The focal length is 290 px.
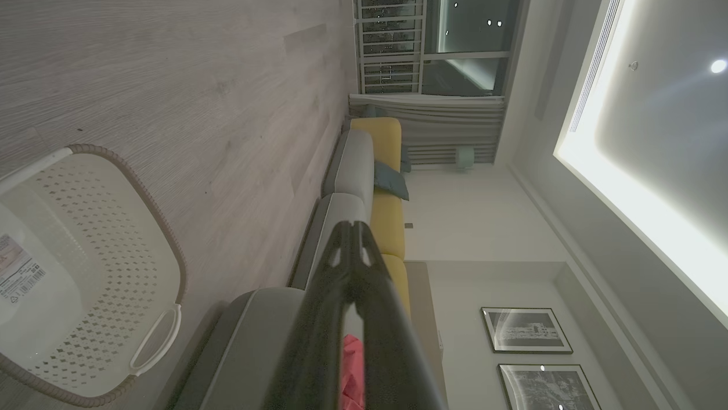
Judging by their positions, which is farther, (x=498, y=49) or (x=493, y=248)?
(x=498, y=49)

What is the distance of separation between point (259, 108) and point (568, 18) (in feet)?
14.104

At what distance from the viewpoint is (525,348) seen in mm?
2514

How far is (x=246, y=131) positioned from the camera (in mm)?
1023

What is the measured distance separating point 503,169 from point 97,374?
503.4 cm

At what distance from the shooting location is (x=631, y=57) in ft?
9.086

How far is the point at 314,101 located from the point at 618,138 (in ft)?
10.788

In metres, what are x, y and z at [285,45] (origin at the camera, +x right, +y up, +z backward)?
(-0.408, 0.834, -1.424)

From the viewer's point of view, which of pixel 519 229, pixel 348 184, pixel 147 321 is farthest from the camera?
pixel 519 229

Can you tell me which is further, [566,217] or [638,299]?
[566,217]

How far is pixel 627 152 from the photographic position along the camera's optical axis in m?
2.916

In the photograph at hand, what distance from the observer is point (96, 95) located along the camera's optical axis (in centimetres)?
46.3

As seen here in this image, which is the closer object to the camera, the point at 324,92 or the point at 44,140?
the point at 44,140

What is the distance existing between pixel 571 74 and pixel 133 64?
443.3cm

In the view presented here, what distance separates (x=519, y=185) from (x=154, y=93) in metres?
4.529

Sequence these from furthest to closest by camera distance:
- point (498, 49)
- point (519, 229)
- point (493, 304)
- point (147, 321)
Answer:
point (498, 49), point (519, 229), point (493, 304), point (147, 321)

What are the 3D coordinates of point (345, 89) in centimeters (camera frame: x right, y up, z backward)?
(-24.9, 153.5, -367.7)

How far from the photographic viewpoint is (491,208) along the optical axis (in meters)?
3.686

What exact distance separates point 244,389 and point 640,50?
414.6cm

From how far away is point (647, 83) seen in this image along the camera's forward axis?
2.643 meters

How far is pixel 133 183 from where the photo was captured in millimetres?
387

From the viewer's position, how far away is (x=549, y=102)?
385.4 centimetres

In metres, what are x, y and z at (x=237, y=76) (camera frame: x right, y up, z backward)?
(-0.439, 0.445, -0.950)
